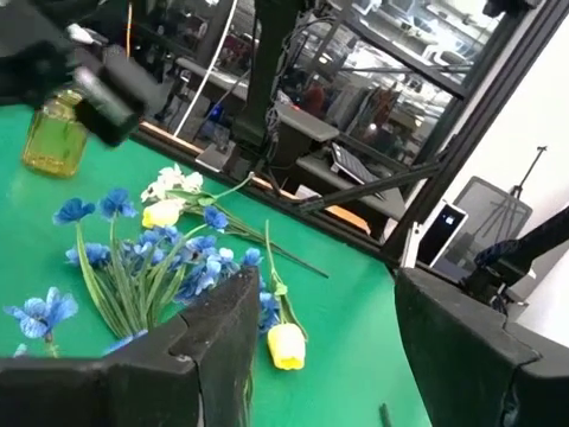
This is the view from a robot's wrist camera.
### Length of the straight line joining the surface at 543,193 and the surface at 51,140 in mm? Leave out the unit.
3637

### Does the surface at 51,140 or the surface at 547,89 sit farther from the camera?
surface at 547,89

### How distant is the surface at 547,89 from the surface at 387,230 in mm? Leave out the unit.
2943

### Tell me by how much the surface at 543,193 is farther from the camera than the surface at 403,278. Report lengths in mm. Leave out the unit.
3063

